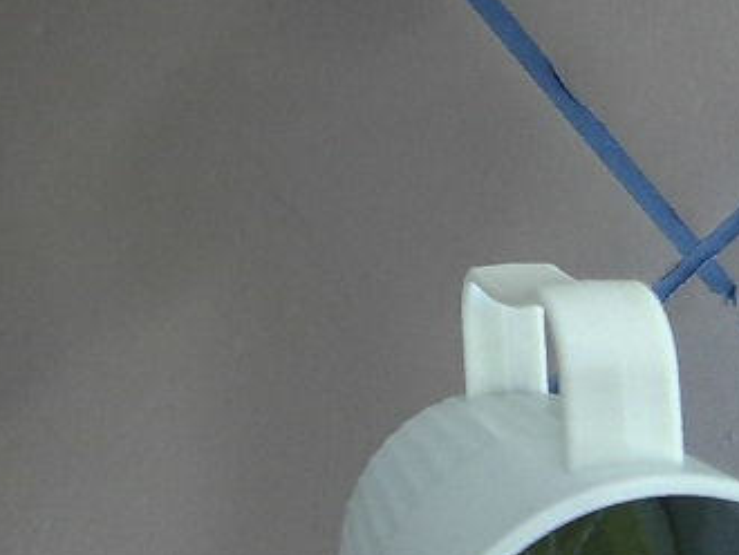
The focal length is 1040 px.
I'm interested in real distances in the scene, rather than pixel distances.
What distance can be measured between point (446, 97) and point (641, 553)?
9.44 inches

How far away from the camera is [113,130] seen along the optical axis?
1.320 ft

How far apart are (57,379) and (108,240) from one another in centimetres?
6.2

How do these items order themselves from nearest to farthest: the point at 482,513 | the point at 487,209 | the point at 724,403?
the point at 482,513, the point at 487,209, the point at 724,403

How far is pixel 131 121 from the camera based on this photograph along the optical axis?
403 millimetres

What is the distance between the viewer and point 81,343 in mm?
424

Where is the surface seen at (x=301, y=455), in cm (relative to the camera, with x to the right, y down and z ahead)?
(-3.0, 7.6, 45.6)

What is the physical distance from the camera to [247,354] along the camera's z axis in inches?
17.26

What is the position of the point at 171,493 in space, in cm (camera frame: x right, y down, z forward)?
(-8.5, 9.2, 44.9)

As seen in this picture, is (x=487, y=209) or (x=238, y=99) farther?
(x=487, y=209)

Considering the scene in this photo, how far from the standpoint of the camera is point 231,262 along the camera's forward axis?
0.426 m

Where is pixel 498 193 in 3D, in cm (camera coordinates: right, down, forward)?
(5.4, -3.5, 43.9)

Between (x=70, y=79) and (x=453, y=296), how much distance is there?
0.596 feet

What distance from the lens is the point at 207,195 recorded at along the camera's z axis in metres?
0.416

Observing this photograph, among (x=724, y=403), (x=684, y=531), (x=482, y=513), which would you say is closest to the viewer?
(x=482, y=513)

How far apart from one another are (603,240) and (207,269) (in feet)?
0.558

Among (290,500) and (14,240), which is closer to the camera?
(14,240)

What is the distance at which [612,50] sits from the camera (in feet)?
1.414

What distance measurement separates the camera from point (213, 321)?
432mm

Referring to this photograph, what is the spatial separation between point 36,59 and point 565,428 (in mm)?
292

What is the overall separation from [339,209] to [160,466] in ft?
0.437

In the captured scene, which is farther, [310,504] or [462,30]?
[310,504]

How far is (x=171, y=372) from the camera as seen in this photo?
0.434 m
